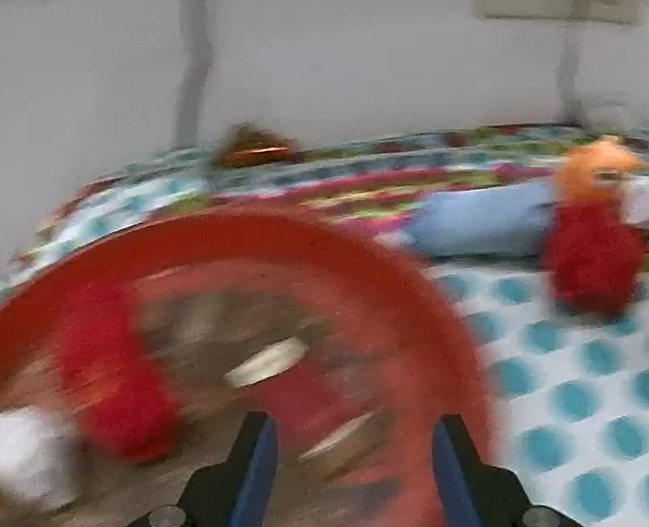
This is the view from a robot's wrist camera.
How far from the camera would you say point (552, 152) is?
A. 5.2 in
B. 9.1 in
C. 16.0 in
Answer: C.
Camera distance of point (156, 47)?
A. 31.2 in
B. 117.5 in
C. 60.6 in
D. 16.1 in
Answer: D.
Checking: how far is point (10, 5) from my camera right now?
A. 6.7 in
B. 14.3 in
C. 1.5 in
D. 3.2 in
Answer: B.
